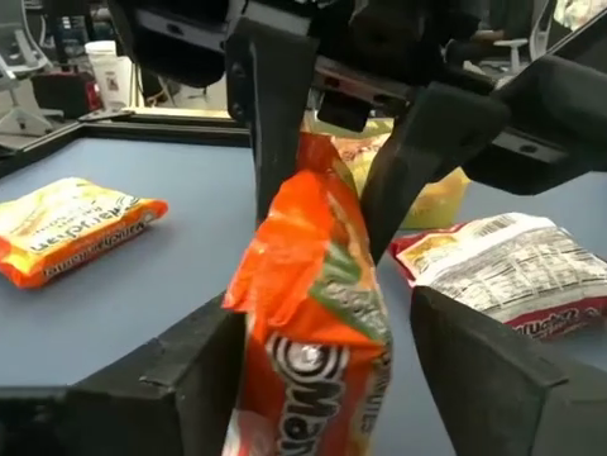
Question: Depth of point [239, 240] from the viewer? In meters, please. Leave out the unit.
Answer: 0.351

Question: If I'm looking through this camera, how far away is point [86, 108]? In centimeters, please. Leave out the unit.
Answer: 348.7

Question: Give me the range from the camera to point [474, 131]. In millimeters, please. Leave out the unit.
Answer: 133

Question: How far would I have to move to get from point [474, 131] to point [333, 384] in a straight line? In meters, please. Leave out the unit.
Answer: 0.096

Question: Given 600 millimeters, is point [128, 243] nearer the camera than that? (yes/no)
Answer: Yes.

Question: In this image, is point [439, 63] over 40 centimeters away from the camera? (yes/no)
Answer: No.

